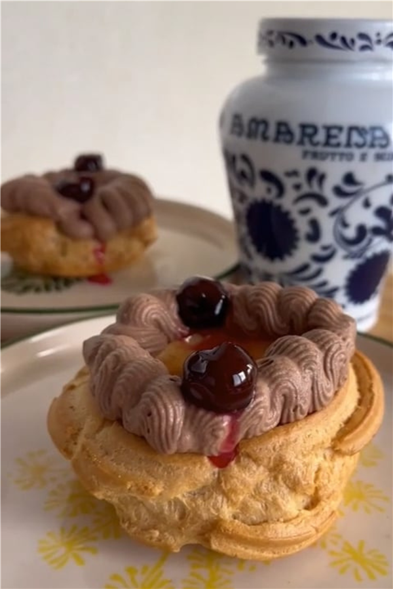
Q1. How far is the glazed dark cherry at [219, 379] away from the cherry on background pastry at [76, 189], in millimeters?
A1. ~233 millimeters

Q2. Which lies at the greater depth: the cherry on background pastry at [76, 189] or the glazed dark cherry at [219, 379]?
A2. The cherry on background pastry

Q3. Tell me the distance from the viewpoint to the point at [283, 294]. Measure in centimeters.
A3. ~34.4 centimeters

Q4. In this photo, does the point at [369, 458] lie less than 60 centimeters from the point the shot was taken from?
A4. Yes

